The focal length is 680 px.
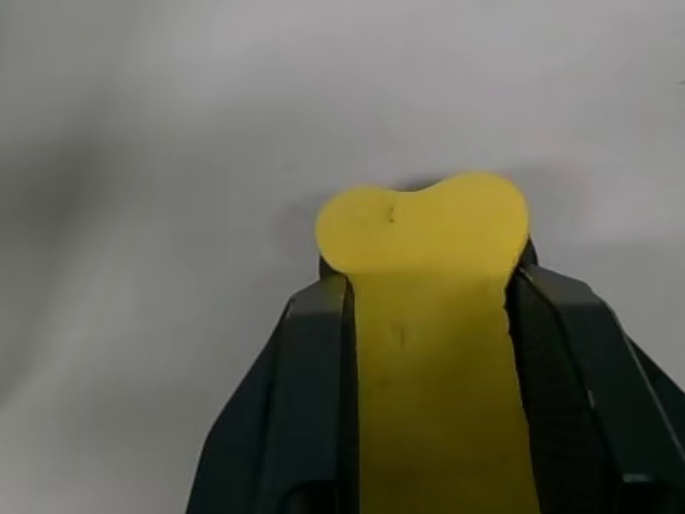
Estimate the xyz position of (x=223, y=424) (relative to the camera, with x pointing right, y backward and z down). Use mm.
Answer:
(-12, -70, 17)

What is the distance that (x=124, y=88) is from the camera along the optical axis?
0.418 feet

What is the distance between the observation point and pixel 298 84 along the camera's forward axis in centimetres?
12.3

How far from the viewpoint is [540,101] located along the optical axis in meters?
0.117

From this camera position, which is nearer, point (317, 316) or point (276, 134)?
point (317, 316)

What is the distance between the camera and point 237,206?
0.383ft

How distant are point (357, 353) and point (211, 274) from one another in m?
0.033

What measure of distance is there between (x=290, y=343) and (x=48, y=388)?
0.053 metres

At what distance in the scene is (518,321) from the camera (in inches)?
3.63

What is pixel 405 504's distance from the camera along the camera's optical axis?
0.088 m

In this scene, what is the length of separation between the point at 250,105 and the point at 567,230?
0.197 feet

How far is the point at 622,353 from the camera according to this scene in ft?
0.231

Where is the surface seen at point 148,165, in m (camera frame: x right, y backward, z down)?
(-0.035, -0.121, -0.016)

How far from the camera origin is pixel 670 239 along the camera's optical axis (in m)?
0.107

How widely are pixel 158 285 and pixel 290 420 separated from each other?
5.4cm

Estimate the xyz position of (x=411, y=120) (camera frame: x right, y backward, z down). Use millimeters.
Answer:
(12, -118, -24)

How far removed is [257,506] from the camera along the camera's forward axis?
0.062 meters

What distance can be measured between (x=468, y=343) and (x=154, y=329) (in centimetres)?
5.0

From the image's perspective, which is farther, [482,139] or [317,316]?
[482,139]

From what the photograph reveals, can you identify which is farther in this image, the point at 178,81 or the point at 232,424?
the point at 178,81
